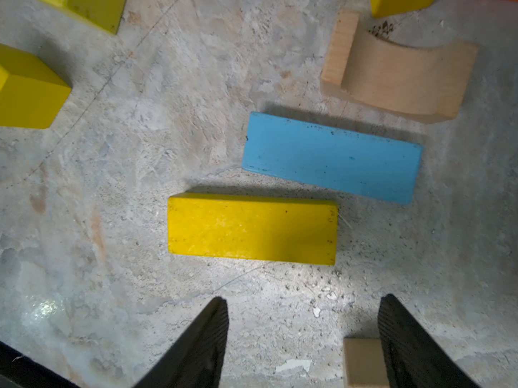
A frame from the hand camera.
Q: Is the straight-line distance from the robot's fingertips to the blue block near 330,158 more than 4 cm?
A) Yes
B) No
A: A)
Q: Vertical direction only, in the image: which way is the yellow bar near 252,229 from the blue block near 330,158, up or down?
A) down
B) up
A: A)
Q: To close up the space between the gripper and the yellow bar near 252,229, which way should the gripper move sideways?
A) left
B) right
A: A)
